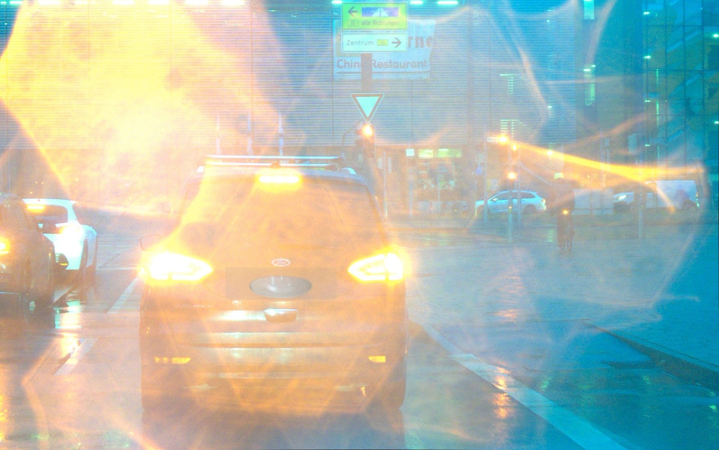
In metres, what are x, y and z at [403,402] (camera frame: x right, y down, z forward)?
(0.30, 1.15, 8.17)

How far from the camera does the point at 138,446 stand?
7937 millimetres

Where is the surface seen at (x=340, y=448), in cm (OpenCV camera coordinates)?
(-10, 141, 803)

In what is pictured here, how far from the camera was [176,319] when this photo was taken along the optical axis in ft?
26.5

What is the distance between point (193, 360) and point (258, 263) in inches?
28.9

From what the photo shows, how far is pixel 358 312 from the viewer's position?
820 centimetres

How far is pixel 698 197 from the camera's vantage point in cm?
7168

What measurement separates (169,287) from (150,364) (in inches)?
21.0

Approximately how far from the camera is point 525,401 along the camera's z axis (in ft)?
32.2

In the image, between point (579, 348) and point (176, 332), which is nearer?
point (176, 332)

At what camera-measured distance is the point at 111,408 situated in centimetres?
792

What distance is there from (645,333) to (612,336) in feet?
1.14

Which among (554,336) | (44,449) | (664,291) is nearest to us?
(44,449)

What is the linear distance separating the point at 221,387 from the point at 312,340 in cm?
64

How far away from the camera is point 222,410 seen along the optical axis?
805cm

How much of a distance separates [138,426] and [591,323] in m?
7.65

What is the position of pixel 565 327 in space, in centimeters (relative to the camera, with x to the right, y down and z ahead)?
(234, 120, 1442)

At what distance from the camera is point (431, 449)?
26.6 ft

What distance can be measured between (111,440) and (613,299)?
996cm

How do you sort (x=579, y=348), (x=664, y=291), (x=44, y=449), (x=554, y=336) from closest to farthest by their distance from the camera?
(x=44, y=449) → (x=579, y=348) → (x=554, y=336) → (x=664, y=291)

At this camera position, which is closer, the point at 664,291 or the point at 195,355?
the point at 195,355

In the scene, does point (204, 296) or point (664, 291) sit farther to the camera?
point (664, 291)

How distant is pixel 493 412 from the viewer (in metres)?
8.12
